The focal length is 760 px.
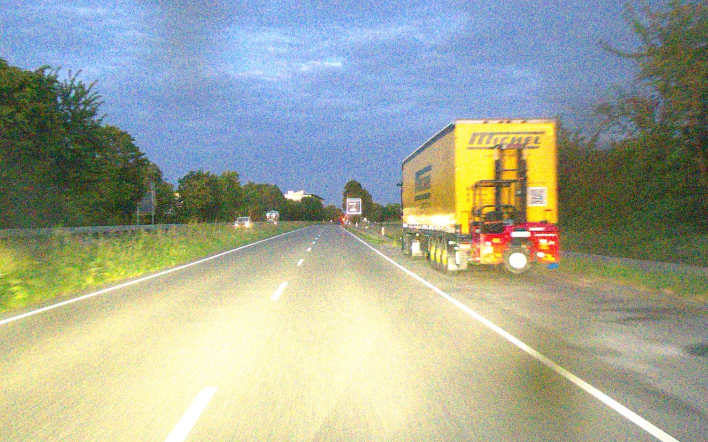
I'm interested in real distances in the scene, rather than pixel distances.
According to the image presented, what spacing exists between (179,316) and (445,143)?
1117cm

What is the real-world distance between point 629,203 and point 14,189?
3544cm

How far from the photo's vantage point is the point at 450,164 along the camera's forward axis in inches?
803

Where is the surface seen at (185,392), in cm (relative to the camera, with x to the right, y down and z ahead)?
(-147, 143, 659)

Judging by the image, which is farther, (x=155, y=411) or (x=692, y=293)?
(x=692, y=293)

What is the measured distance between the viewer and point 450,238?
19360 mm

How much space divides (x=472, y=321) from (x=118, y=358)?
5539 millimetres

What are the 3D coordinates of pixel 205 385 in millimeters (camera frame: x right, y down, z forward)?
(-1360, 1432, 6923)

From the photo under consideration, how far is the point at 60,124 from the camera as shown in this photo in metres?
47.7

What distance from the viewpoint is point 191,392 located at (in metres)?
6.61

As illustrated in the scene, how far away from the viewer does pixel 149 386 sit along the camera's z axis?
684cm

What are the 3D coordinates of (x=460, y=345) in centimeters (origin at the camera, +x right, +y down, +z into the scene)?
(132, 147, 940)

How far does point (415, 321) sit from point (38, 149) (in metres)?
41.2

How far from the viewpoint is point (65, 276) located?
607 inches

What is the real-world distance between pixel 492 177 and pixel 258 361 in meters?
12.4

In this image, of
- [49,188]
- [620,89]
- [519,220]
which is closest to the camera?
[519,220]

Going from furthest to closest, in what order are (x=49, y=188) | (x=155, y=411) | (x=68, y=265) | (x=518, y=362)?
(x=49, y=188) → (x=68, y=265) → (x=518, y=362) → (x=155, y=411)

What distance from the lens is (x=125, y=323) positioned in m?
10.9

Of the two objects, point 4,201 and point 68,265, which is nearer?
point 68,265

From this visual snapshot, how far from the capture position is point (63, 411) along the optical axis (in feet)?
19.5

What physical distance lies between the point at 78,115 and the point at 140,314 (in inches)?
1738

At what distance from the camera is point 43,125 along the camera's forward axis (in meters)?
46.0

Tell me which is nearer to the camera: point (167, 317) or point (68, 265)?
point (167, 317)
